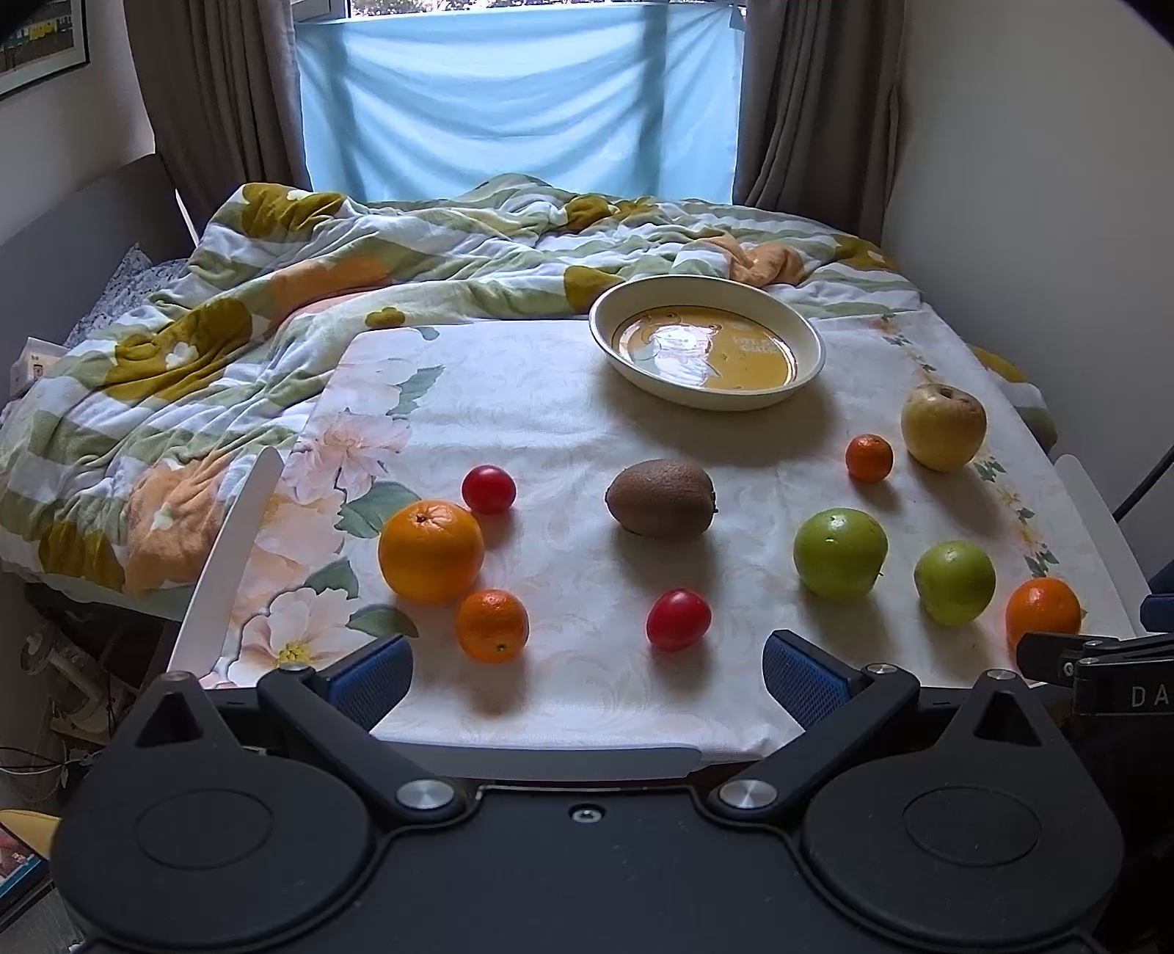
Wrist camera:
distance from camera to the red cherry tomato at (x=679, y=617) (inches)?
Estimated at 10.3 in.
distance from camera to the apple at (x=943, y=422) (inches)?
Estimated at 12.8 in.
distance from camera to the small orange fruit at (x=430, y=544) (inches)?
Estimated at 10.3 in.
How far apart, point to point, are the red cherry tomato at (x=679, y=617) and the apple at (x=943, y=422) (inches)?
9.7 in or so.
Set the gripper width for the red cherry tomato at (x=679, y=617): how wide is it (inches)?
Close to 1.3 in.
What does the small orange fruit at (x=430, y=544) measure across (inches)?
Looks like 2.2 in.
